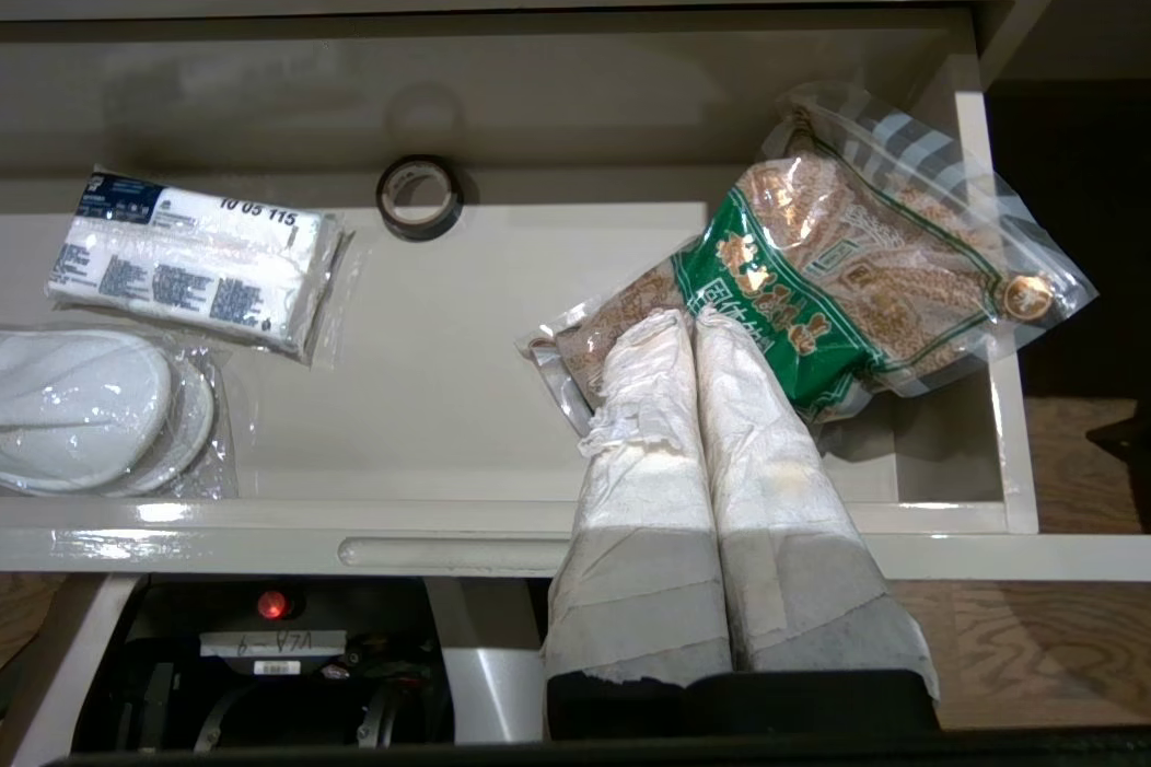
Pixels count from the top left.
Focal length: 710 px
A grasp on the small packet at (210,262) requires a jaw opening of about 3.6 in.
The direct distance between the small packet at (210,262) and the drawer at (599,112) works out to 11.4 in.
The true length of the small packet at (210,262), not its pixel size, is 7.6 in.
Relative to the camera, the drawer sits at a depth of 18.2 in.
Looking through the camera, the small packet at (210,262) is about 19.2 in away.
